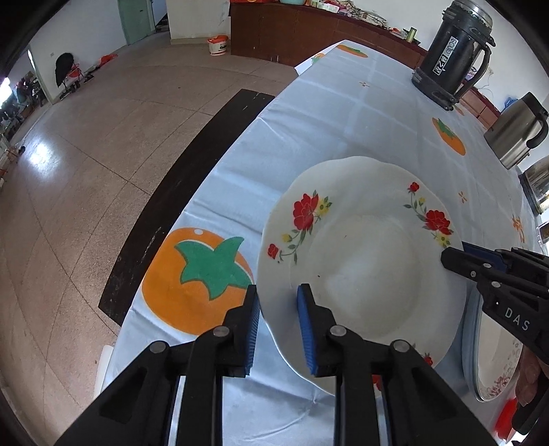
Give me the depth of the spot at (169, 240). Measure in millimetres. Answer in a sentence.
Answer: It's roughly 152mm from the lens.
How far back from the lens is the spot at (210, 79) (millimetres)? Answer in a sentence.
Answer: The depth is 1581mm.
How far into the scene is the dark plank at (178, 191), counting from the camera (millimetres)? Tell me briefly.
Answer: Estimated at 550mm.
distance camera the table at (343, 120)
Measure in millimetres. Tell me briefly.
Answer: Looks like 221mm.
How far apart are the dark plank at (178, 191) and the table at (343, 120) in real space, point to point (millimetres)? Tell me briefly.
Answer: 489mm
Farther one, the spot at (329, 204) or the spot at (355, 67)? Answer in a sentence.
Answer: It's the spot at (355, 67).
Compute the depth of the spot at (128, 289) in camera coordinates. Measure in millimetres. Answer in a sentence.
Answer: It's 441mm away.
I'd like to know the distance between the spot at (329, 204) and the spot at (169, 240). Measure in millimetres. Tell me briefly.
Answer: Somewhere around 127mm.
